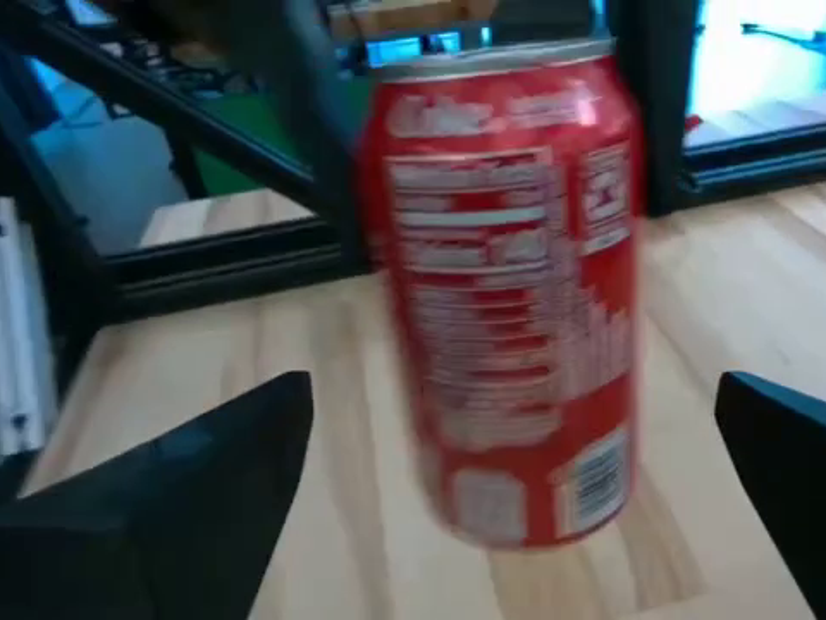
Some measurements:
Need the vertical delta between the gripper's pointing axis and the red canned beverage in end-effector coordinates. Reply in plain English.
Estimate: 4.6 cm up.

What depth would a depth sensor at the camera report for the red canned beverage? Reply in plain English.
The red canned beverage sits about 9.4 cm away.

